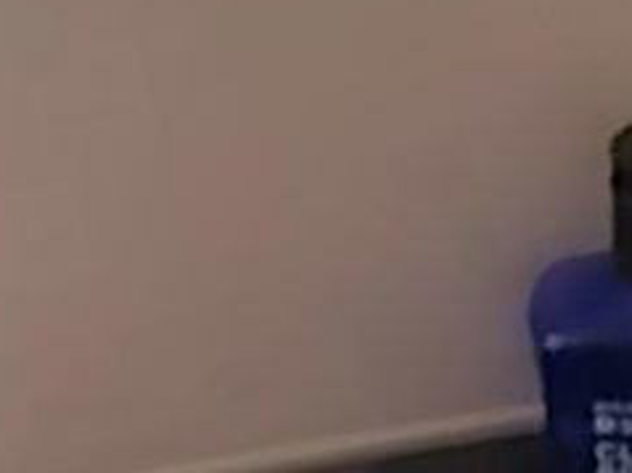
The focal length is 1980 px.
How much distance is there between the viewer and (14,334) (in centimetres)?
58.0

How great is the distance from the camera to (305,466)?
432mm

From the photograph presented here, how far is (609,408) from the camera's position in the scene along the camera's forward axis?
384mm

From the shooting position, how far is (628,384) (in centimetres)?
38.3

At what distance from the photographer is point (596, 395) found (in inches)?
15.31
